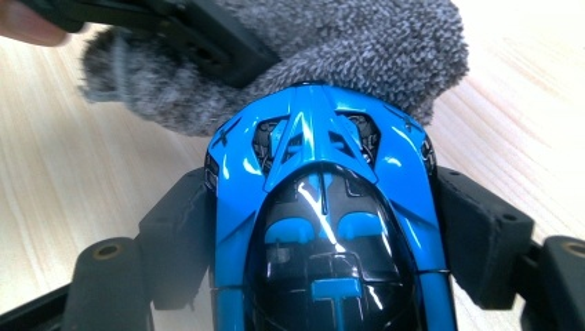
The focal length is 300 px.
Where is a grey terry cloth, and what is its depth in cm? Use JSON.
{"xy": [382, 47], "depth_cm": 10.3}
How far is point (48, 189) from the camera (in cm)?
19.2
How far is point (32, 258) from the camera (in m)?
0.174
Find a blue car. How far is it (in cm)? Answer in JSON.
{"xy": [330, 264], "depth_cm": 6.5}
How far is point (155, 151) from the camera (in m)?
0.198
